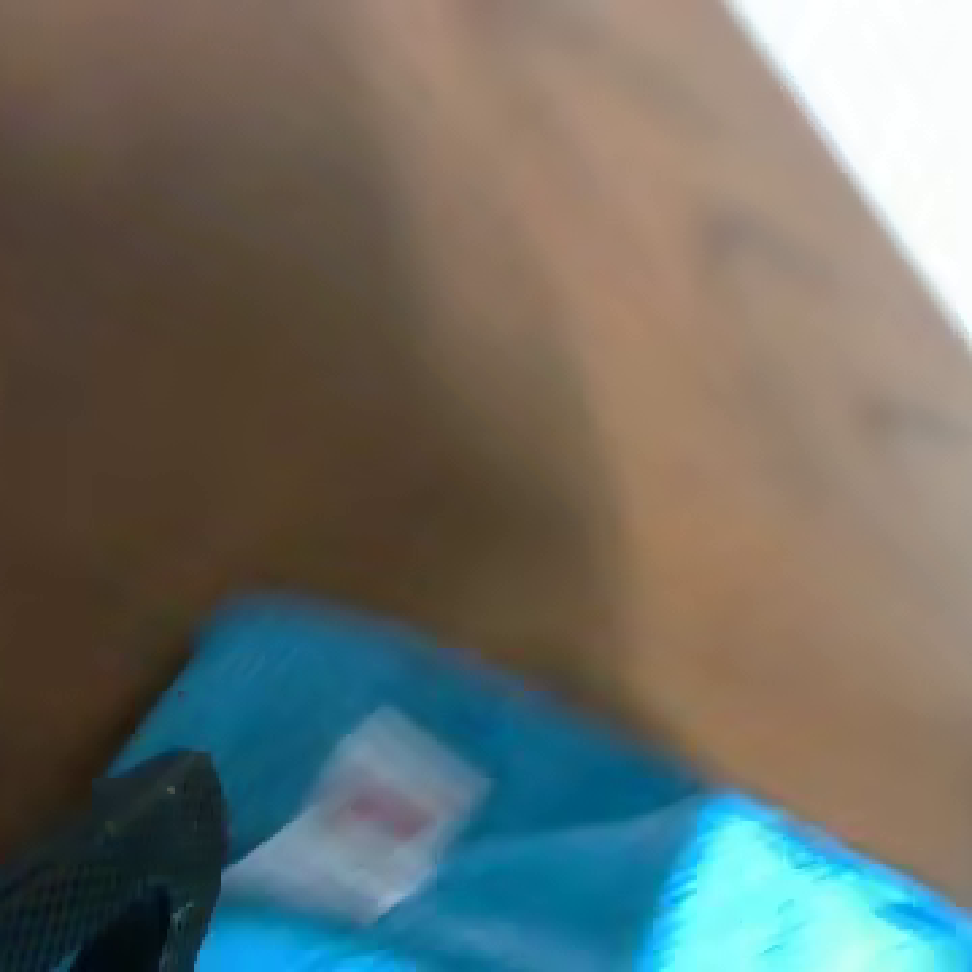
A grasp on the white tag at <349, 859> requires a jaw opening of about 3 cm.
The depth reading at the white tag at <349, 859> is 13 cm.
